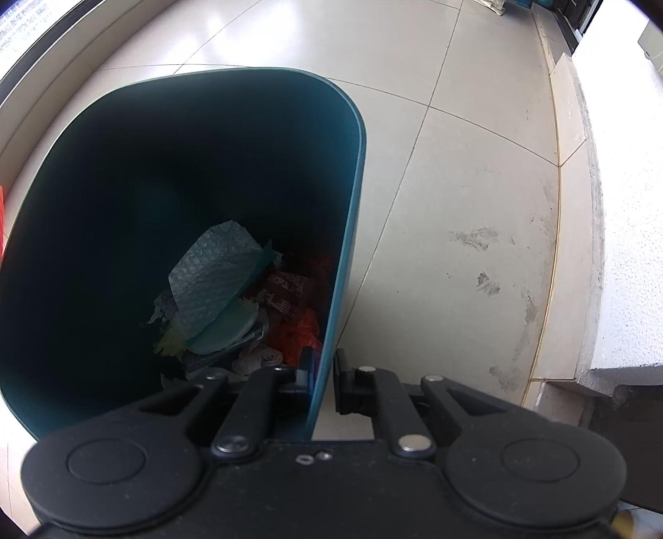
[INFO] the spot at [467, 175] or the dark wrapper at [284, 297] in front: dark wrapper at [284, 297]
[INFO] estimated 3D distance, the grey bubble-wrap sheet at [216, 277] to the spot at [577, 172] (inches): 21.6
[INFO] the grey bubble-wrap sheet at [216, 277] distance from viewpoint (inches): 11.0
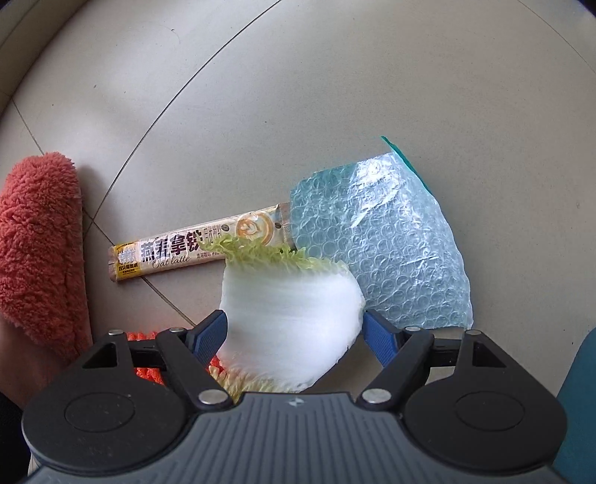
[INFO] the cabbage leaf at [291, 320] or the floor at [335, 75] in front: cabbage leaf
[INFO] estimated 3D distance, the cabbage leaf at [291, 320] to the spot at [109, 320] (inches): 6.4
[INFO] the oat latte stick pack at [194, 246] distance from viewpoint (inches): 7.0
